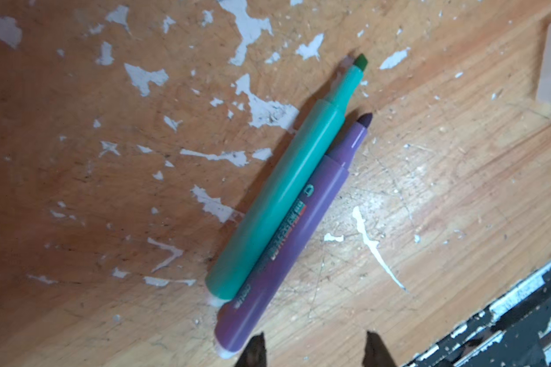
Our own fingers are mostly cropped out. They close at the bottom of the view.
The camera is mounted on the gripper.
<question>How far does the green pen at [281, 183] sit to either side of the jaws?</question>
<answer>My estimate is 0.4 inches to the left.</answer>
<question>If I wanted my jaws lined up with the purple pen at [287, 238], how far would I slide sideways?</question>
<answer>0.3 inches to the left to line up with the purple pen at [287, 238].</answer>
<question>Robot, how far forward along the gripper's axis is the green pen at [281, 183] from your fingertips?</question>
<answer>Around 2.2 inches to go.</answer>
<question>Going 4 inches along the direction the fingers point: short of the purple pen at [287, 238] still? Answer yes or no.</question>
<answer>no</answer>
